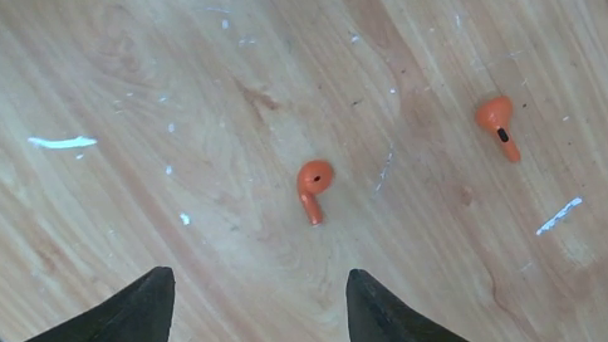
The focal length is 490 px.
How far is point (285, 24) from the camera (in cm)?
22.0
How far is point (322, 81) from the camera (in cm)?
22.7
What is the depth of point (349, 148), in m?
0.236
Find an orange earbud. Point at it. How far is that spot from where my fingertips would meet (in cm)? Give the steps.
Where the fingertips would meet: at (258, 282), depth ≈ 14.9 cm
Orange earbud: at (315, 176), depth ≈ 22.9 cm
Forward = object depth − fingertip depth = 22.9 − 14.9 = 8.0 cm
Right of the fingertips ≈ 2.3 cm
Down from the fingertips ≈ -3.9 cm
Distance = √(forward² + right² + down²) = √(8.0² + 2.3² + (-3.9)²) = 9.2 cm
